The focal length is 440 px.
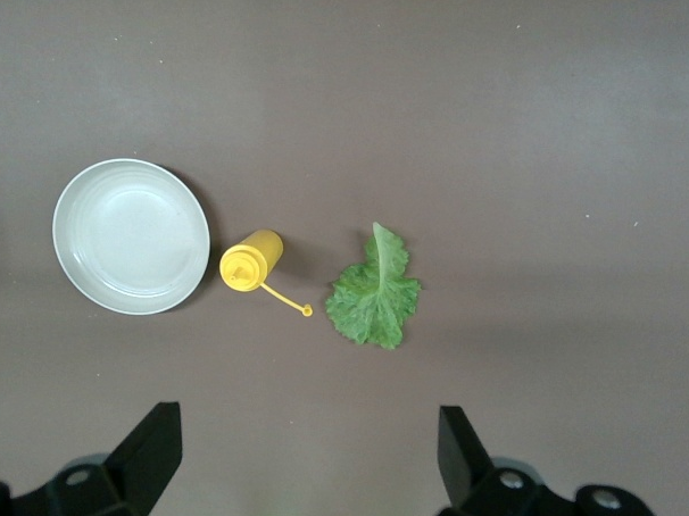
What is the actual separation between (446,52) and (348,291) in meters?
0.316

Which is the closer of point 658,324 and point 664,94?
point 664,94

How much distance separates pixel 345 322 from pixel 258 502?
1.034 ft

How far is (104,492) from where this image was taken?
10.2 centimetres

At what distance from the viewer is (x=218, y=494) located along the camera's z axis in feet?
2.132

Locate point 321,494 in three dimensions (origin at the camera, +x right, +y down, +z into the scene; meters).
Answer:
(-0.035, 0.351, 0.649)

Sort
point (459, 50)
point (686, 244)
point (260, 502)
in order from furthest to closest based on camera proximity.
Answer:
1. point (260, 502)
2. point (686, 244)
3. point (459, 50)

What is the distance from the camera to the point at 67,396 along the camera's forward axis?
2.028 feet

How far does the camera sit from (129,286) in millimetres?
579

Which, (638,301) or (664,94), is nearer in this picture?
(664,94)

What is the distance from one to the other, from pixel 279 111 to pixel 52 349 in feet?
1.483

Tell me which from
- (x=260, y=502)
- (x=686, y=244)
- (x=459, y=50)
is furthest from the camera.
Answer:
(x=260, y=502)

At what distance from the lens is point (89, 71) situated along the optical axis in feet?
1.744

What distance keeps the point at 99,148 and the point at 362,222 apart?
346 millimetres

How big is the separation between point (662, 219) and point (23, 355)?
0.880 metres

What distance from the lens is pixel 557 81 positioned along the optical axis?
533 millimetres

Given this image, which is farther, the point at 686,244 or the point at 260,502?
the point at 260,502

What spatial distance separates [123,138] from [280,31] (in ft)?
0.775

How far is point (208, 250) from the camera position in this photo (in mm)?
556

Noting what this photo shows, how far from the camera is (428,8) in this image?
1.696 feet

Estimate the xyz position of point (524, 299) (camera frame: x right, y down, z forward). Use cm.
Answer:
(24.1, 5.6, 58.8)

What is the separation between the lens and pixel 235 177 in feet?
1.828

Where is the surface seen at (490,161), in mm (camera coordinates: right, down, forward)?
(184, -121, 552)
